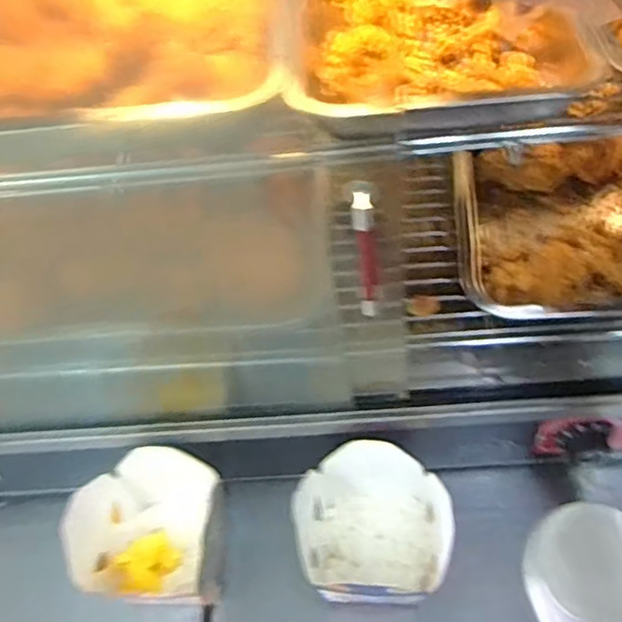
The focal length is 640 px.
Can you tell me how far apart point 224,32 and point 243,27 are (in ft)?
0.051

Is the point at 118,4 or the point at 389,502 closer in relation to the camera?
the point at 118,4

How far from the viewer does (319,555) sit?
58.6 cm

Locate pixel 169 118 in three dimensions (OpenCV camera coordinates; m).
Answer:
(-0.091, -0.125, 0.423)

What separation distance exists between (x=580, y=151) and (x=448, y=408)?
0.920 feet

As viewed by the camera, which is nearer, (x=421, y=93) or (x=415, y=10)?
(x=421, y=93)

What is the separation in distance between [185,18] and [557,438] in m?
0.488

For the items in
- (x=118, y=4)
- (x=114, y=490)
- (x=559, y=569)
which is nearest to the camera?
(x=118, y=4)

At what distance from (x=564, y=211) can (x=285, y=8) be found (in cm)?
32.8

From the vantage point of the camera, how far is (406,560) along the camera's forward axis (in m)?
0.585

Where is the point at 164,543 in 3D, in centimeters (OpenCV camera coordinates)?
(-13.5, 21.7, 61.7)

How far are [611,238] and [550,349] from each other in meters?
0.114

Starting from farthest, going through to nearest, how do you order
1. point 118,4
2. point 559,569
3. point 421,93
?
point 559,569, point 118,4, point 421,93

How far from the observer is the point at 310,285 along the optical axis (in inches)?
22.63

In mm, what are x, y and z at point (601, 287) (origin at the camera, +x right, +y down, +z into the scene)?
(252, -20, 534)

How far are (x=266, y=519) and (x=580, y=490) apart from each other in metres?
0.336

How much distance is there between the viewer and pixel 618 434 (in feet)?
1.923

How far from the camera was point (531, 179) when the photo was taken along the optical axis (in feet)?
2.050

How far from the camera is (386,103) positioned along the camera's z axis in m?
0.420

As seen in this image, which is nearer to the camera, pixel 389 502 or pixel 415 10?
pixel 415 10

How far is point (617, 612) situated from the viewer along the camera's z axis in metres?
0.538

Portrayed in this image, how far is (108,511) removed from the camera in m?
0.621

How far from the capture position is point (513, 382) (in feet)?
1.919
